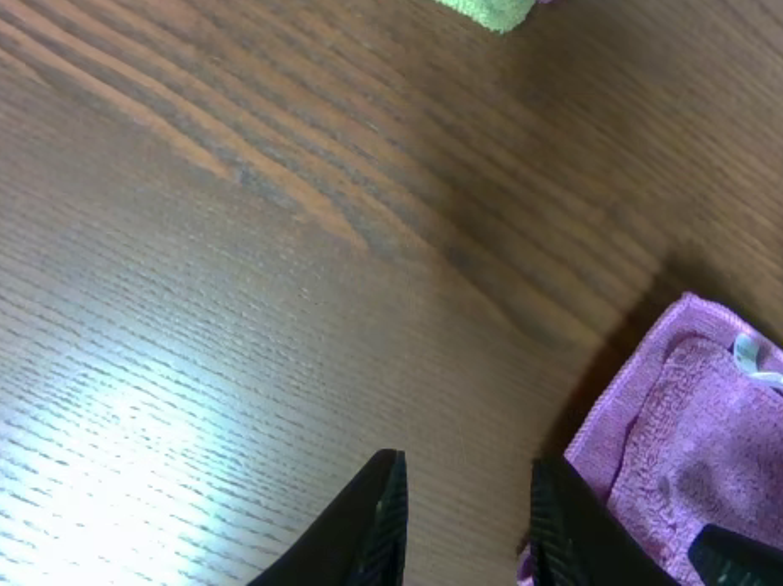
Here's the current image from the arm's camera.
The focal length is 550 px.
Left/right offset of the purple cloth strip located at (702, 449) with respect to the end effector? Answer: 11.3 centimetres right
How much more forward travel do the fingers need to be level with the purple cloth strip located at (702, 449)? Answer: 12.6 centimetres
